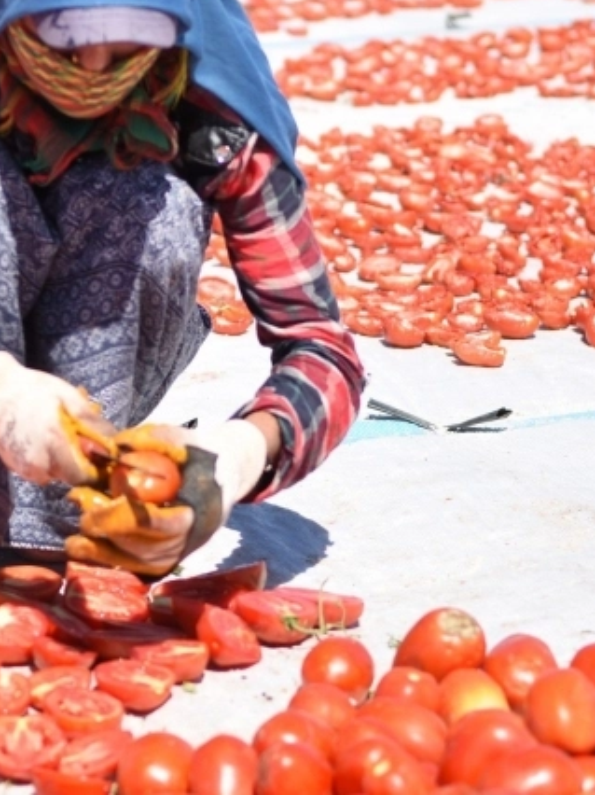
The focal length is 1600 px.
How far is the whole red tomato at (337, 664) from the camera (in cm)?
213.5
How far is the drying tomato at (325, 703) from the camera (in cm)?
203.1
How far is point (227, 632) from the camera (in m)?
2.25
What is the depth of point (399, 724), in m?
1.95
